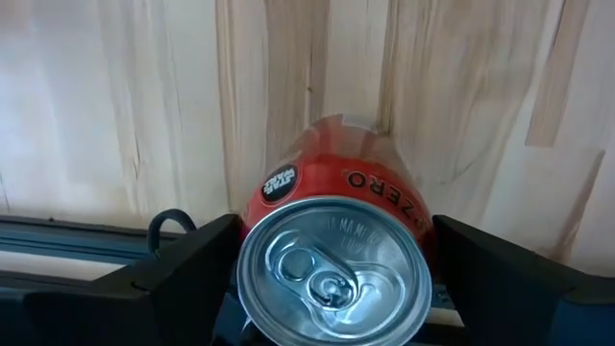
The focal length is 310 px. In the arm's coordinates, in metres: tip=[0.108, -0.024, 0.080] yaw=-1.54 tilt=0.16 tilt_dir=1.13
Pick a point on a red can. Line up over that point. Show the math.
Red can: pixel (334, 252)
Going straight down, the gripper lands at: (347, 165)
Offset right in the image ≈ 0.000 m
Offset up in the image ≈ 0.009 m (measured parallel to the ground, though from here the point appears below the landing spot)
Image right, in the arm's axes = (cos(yaw), sin(yaw)) = (cos(-1.54), sin(-1.54)) = (0.031, -1.000)
Image up, in the arm's axes = (-sin(yaw), cos(yaw)) = (1.000, 0.031)
Move = offset right × image right + offset up × image up = 0.000 × (0.031, -1.000) + 0.009 × (1.000, 0.031) = (0.009, 0.000) m
Target = tip + move = (0.108, -0.024) + (0.009, 0.000) = (0.117, -0.024) m
Distance to move = √(0.009² + 0.000²) = 0.009 m
Lined up to begin with (within 0.02 m)? 0.009 < 0.02, so yes
